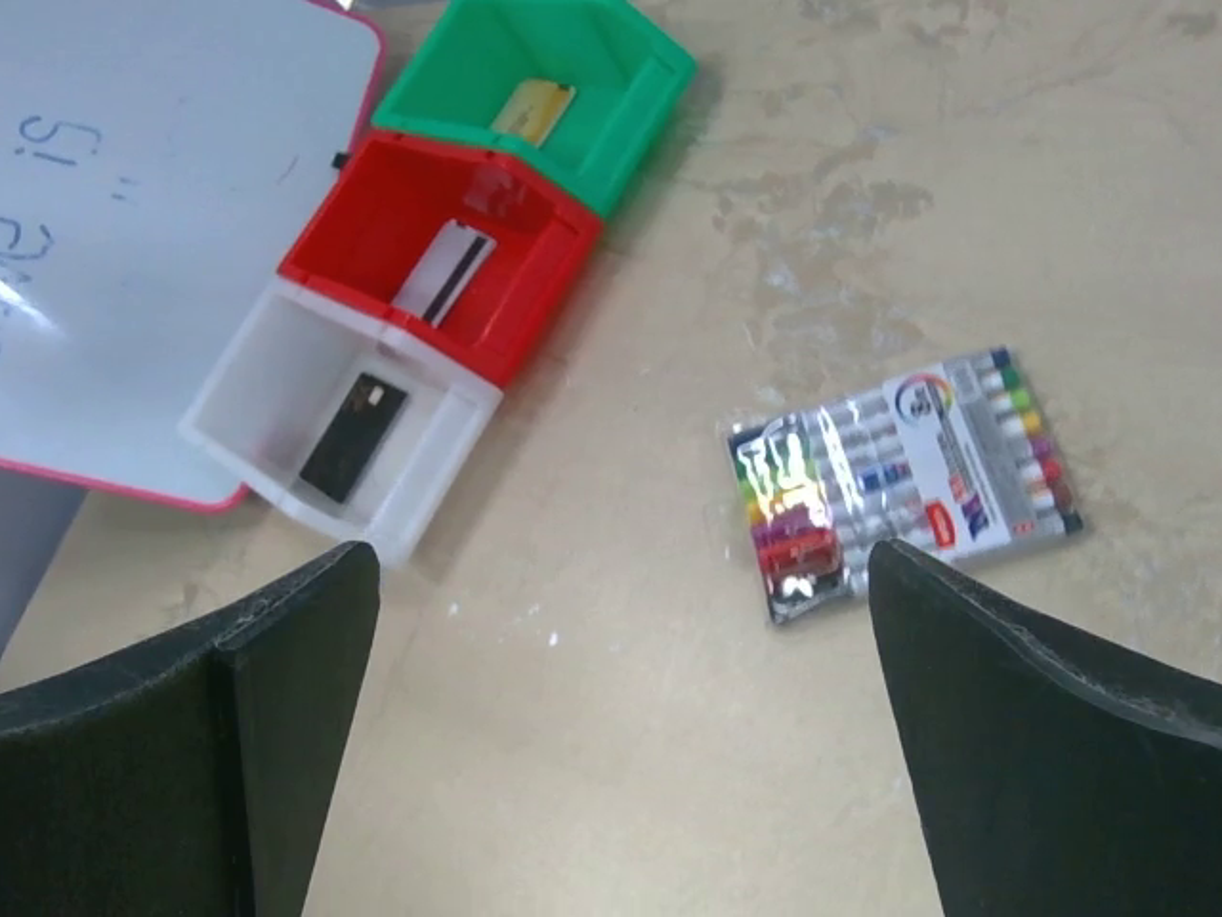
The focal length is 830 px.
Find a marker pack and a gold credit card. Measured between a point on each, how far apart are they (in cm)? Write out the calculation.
Marker pack: at (921, 459), depth ≈ 39.0 cm
Gold credit card: at (539, 100), depth ≈ 60.1 cm
Difference across the image ≈ 33.3 cm
Depth difference = 60.1 - 39.0 = 21.1 cm
Distance = sqrt(difference across the image^2 + depth difference^2) = sqrt(33.3^2 + 21.1^2) = 39.4 cm
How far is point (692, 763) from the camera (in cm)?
39.0
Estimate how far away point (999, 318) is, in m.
0.403
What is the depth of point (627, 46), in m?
0.522
